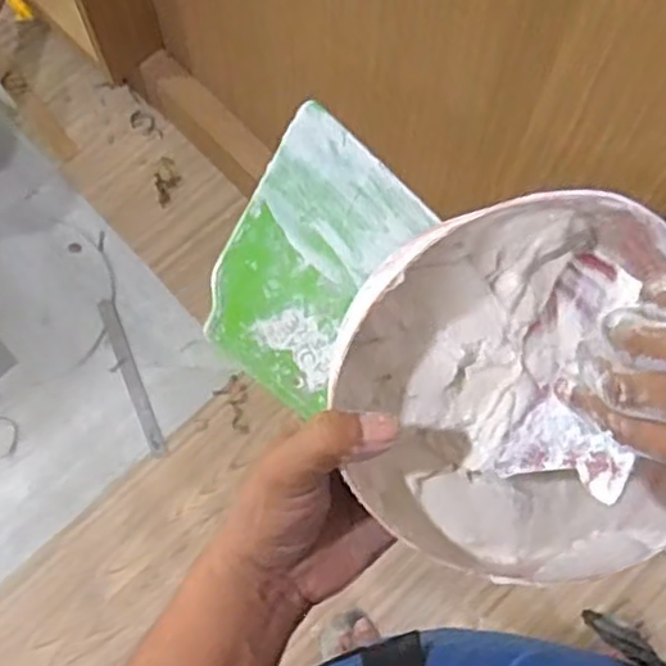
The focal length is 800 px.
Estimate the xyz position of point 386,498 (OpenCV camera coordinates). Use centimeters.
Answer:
(2.8, 8.7, 42.1)

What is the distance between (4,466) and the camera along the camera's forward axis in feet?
4.517

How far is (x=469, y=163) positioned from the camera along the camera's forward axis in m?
1.011

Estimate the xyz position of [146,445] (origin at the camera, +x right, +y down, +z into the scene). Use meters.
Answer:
(-0.331, 0.201, 1.404)

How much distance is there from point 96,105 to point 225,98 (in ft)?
1.155

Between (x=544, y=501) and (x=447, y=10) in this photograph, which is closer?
(x=544, y=501)

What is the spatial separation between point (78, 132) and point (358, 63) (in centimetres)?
78.5

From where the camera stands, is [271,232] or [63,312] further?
[63,312]

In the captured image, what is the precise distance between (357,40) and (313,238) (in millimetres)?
676

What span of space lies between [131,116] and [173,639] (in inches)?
55.15

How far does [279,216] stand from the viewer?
417 mm

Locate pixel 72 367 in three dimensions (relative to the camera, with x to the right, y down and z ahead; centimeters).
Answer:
(-47.5, 6.3, 143.9)

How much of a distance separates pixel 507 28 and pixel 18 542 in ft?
3.642

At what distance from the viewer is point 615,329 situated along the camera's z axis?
34.0cm

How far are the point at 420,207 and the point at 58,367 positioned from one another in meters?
1.146

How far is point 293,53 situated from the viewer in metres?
1.166

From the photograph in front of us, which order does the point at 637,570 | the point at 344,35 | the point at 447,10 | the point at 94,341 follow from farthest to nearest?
the point at 94,341, the point at 637,570, the point at 344,35, the point at 447,10

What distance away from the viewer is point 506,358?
1.419 feet

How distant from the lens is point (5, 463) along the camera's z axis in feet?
4.522

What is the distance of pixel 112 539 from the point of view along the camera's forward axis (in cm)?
134.1

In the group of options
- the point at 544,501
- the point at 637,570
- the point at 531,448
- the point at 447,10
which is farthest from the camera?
the point at 637,570

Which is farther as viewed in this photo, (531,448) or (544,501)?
(544,501)

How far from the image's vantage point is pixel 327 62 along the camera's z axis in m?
1.120
